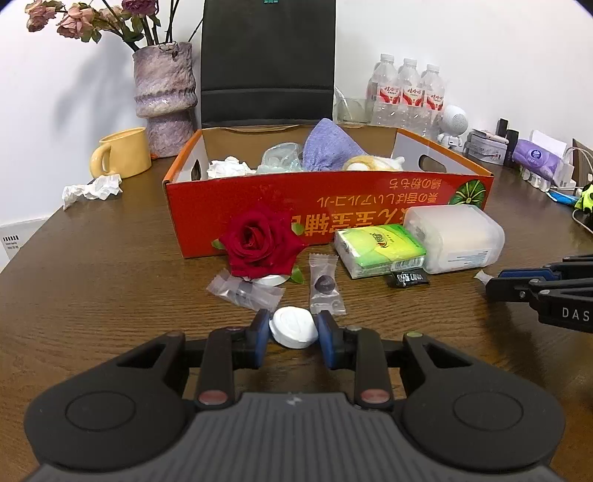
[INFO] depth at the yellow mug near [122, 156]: 0.40 m.
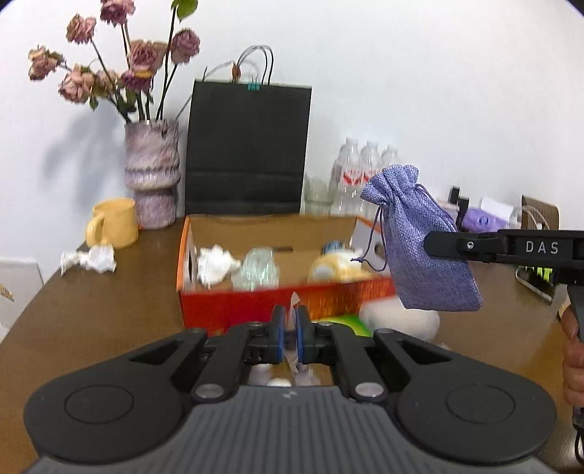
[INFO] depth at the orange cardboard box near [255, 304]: 0.27 m.
